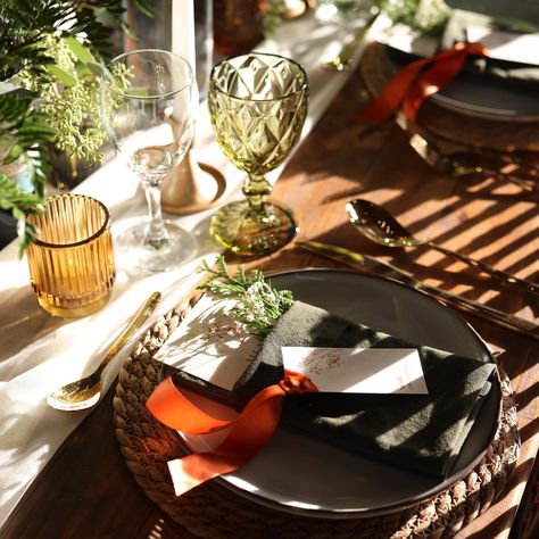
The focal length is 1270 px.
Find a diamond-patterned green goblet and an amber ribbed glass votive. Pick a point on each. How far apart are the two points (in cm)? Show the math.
Diamond-patterned green goblet: pixel (256, 143), depth ≈ 99.8 cm
Amber ribbed glass votive: pixel (72, 256), depth ≈ 93.0 cm
Offset in the image plane ≈ 16.1 cm
Depth offset = 99.8 − 93.0 = 6.8 cm
Distance = √(offset in the image plane² + depth offset²) = √(16.1² + 6.8²) = 17.5 cm
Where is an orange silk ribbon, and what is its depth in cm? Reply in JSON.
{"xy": [238, 437], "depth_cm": 81.5}
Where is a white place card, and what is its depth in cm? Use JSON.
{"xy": [358, 368], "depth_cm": 84.7}
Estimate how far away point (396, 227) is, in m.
1.048
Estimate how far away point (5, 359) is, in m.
0.932
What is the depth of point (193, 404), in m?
0.850
